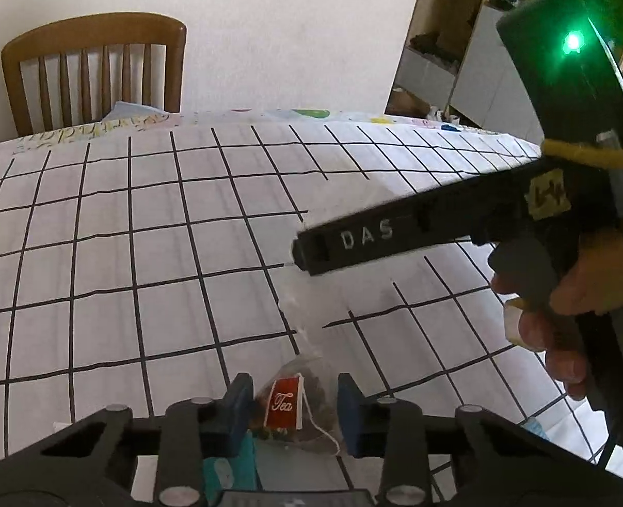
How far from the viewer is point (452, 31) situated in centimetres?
239.6

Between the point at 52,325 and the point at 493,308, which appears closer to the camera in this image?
the point at 52,325

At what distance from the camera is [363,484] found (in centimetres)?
14.6

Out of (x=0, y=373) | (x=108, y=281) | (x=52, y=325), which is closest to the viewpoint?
(x=0, y=373)

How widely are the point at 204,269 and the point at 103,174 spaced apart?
131mm

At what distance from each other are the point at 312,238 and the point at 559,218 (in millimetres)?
91

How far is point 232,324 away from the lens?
0.195 metres

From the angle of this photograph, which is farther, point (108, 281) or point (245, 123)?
point (245, 123)

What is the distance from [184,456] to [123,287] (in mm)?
154

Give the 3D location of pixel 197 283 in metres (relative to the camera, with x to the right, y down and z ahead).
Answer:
(-0.063, 0.016, 0.210)

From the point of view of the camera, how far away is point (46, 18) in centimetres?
62.8

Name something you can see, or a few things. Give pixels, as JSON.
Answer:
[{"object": "sheer white pouch", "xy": [349, 276]}, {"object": "tea bag", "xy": [297, 405]}]

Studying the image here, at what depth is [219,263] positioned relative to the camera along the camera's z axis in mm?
224

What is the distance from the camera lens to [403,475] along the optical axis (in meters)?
0.063

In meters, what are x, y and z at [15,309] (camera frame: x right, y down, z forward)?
(-0.166, 0.028, 0.169)

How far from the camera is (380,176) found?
331mm

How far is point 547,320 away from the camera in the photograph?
13.8 cm

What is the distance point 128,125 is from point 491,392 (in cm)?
36.5
